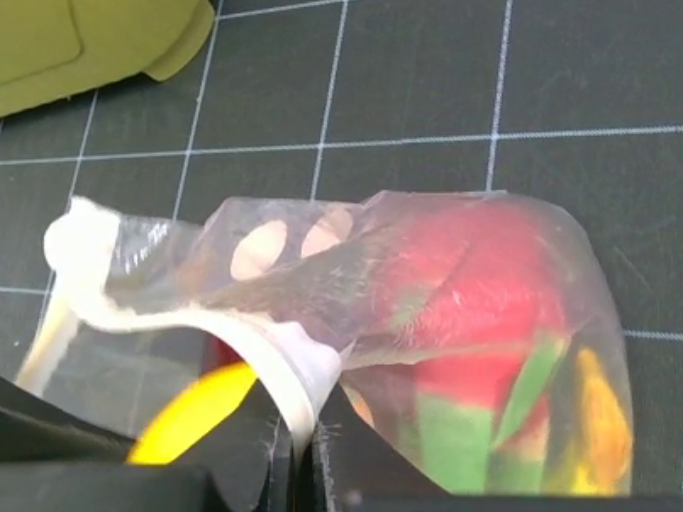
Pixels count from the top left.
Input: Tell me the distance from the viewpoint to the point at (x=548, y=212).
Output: Close to 35.5 centimetres.
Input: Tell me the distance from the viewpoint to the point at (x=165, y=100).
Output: Close to 49.4 centimetres.
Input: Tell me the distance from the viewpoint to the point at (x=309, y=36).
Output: Close to 46.0 centimetres.
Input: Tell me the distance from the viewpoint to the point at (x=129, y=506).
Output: Close to 3.2 centimetres.
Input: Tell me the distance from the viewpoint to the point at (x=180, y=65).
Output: Close to 49.4 centimetres.
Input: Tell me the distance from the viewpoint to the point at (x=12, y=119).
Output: Close to 55.7 centimetres.
